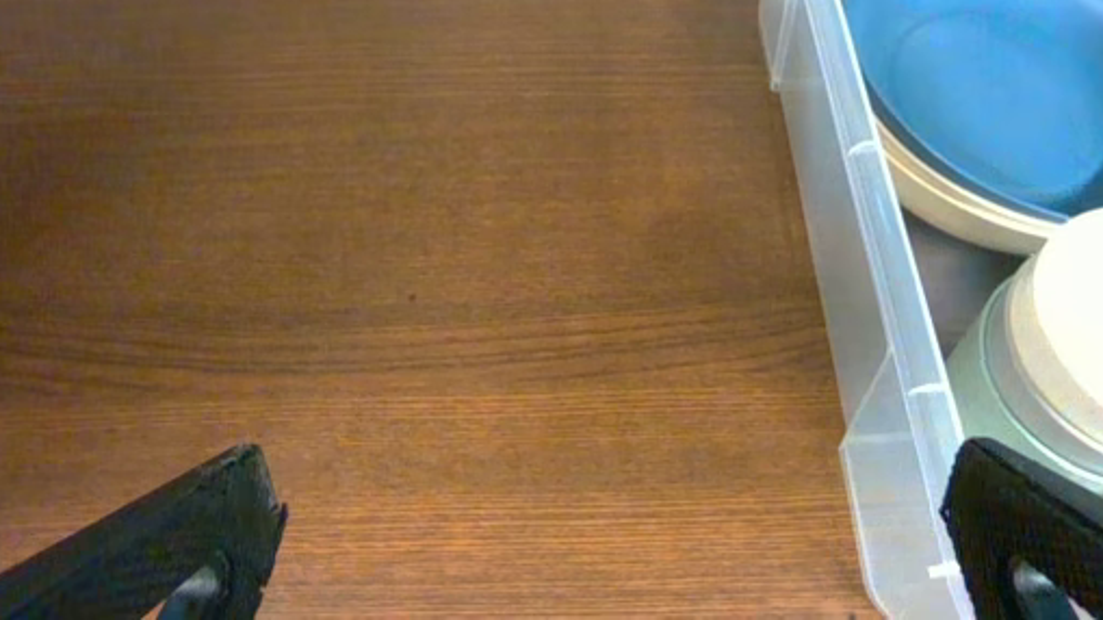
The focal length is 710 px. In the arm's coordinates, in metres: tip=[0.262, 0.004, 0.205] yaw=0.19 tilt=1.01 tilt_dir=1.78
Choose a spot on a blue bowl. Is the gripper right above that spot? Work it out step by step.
Blue bowl: pixel (1062, 66)
Going straight down, the gripper lands at: (626, 600)
Offset right in the picture ≈ 0.239 m
Offset up in the picture ≈ 0.261 m
Picture right, in the arm's axes = (cos(yaw), sin(yaw)) = (cos(0.19), sin(0.19)) = (0.982, 0.189)
Picture up, in the arm's axes = (-sin(yaw), cos(yaw)) = (-0.189, 0.982)
Move = offset right × picture right + offset up × picture up = 0.239 × (0.982, 0.189) + 0.261 × (-0.189, 0.982) = (0.185, 0.301) m
New position = tip + move = (0.262, 0.004) + (0.185, 0.301) = (0.447, 0.305) m
Distance to move = √(0.185² + 0.301²) = 0.353 m
Lined up (within 0.02 m)? 0.353 ≥ 0.02, so no
